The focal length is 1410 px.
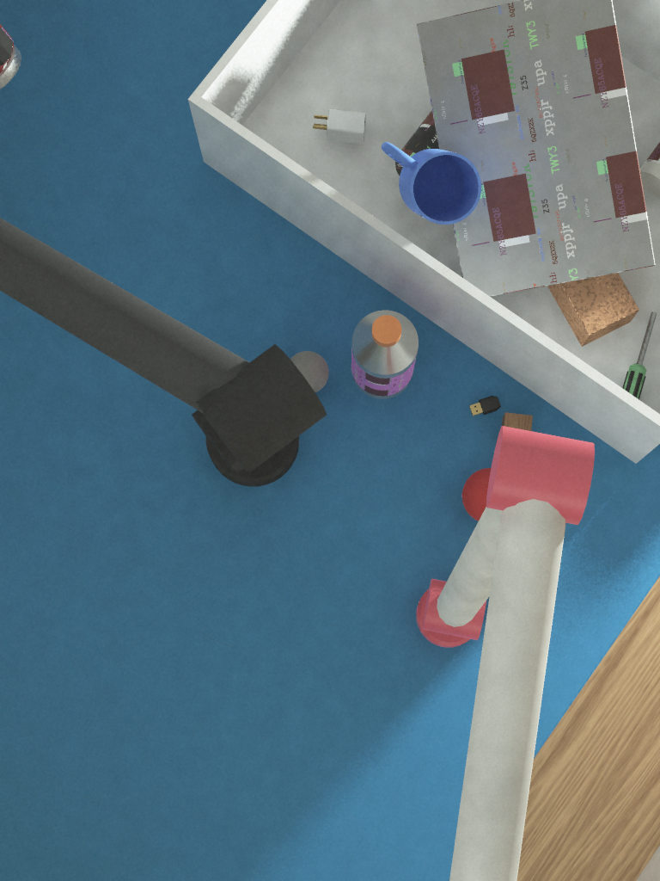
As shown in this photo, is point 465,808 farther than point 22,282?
No

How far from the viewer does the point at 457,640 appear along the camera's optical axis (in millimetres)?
1491

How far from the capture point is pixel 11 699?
151.7cm

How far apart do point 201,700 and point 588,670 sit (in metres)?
0.42

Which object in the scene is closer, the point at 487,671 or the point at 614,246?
the point at 487,671

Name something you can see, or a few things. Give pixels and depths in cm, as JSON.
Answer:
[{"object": "mug", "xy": [437, 183], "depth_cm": 148.3}, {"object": "box", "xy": [595, 305], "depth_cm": 153.9}]

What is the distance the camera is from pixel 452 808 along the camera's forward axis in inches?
58.75

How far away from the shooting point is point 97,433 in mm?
1572

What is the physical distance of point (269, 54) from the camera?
1565mm

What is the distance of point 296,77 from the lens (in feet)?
5.40

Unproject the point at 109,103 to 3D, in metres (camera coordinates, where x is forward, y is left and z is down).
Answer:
(1.646, 0.257, -0.392)

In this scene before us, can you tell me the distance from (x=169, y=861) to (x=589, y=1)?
99.0cm

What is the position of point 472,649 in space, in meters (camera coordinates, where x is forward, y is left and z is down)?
(1.523, -0.153, 0.226)

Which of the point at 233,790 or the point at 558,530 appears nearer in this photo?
the point at 558,530

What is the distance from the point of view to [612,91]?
4.756 ft

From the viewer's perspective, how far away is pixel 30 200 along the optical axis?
5.328ft

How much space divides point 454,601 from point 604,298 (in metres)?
0.43

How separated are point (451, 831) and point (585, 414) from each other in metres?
0.47
